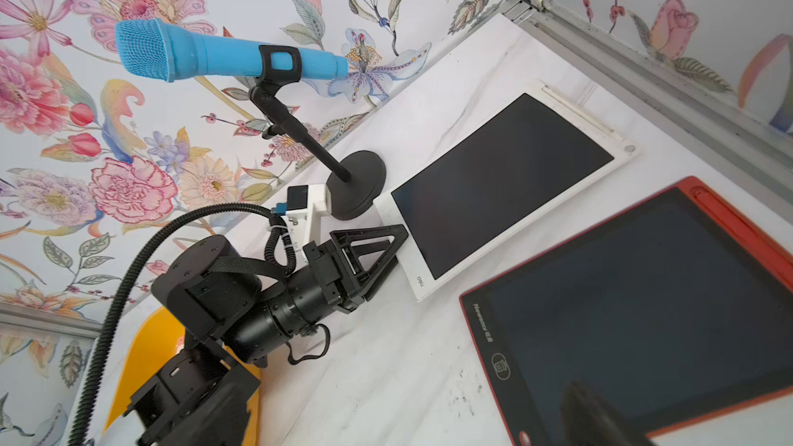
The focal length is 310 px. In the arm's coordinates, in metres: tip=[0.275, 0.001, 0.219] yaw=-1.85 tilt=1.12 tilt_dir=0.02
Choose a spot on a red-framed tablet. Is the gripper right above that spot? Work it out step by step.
Red-framed tablet: at (656, 315)
Going straight down, the gripper lands at: (536, 433)
Error right in the image ≈ 0.101 m
Error up in the image ≈ 0.071 m
Image right, in the arm's axes = (cos(yaw), sin(yaw)) = (cos(-1.85), sin(-1.85)) = (-0.276, -0.961)
Image up, in the arm's axes = (-sin(yaw), cos(yaw)) = (0.961, -0.276)
Move = error right × image right + error up × image up = 0.101 × (-0.276, -0.961) + 0.071 × (0.961, -0.276) = (0.040, -0.117) m
Goal = tip + move = (0.275, 0.001) + (0.040, -0.117) = (0.315, -0.116) m
Distance to move = √(0.040² + (-0.117)²) = 0.124 m
Lined up (within 0.02 m)? 0.124 ≥ 0.02, so no
